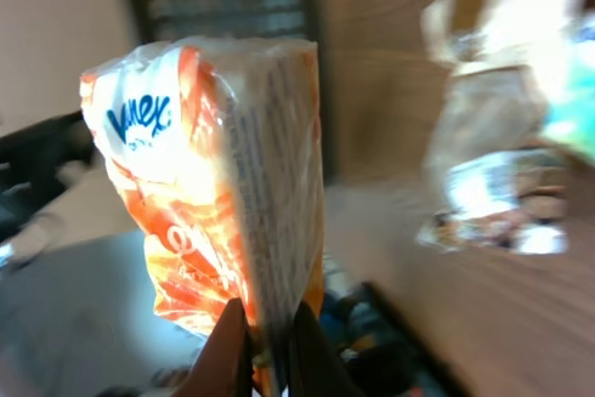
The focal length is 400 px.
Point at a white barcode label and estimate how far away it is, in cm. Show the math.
Pixel: (480, 180)
Opposite edges: (476, 159), (489, 213)
Span in pixels = √((489 - 476)² + (213 - 159)²) = 56 px
Physical span ≈ 3.7 cm
Distance from the camera = focal length × physical span / span in pixels = 400 × 3.7 / 56 = 26.4 cm
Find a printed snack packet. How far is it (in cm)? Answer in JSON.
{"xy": [248, 85], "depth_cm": 7.2}
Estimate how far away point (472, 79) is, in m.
0.28
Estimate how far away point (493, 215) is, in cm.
24.7
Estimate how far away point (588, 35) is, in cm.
20.3
